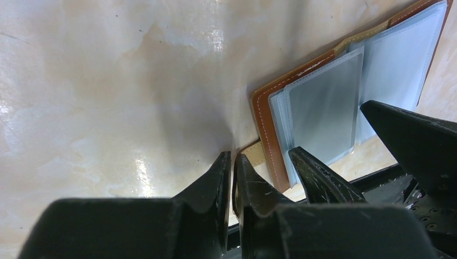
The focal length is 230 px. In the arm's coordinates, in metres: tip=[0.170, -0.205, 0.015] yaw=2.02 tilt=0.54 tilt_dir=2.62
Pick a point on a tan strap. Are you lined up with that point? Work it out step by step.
Tan strap: at (253, 151)
Where the gripper would land: (232, 159)
Gap right in the picture ≈ 0.018 m
Gap up in the picture ≈ -0.002 m
Picture right, in the arm's axes = (cos(yaw), sin(yaw)) = (cos(2.02), sin(2.02)) = (-0.434, 0.901)
Picture up, in the arm's axes = (-sin(yaw), cos(yaw)) = (-0.901, -0.434)
Move = gap right * picture right + gap up * picture up = 0.018 * (-0.434, 0.901) + (-0.002) * (-0.901, -0.434) = (-0.006, 0.017) m
Goal = tip + move = (0.170, -0.205) + (-0.006, 0.017) = (0.164, -0.188) m
Length of the move = sqrt((-0.006)^2 + 0.017^2) = 0.018 m
Lined up (within 0.02 m)? 0.018 < 0.02, so yes
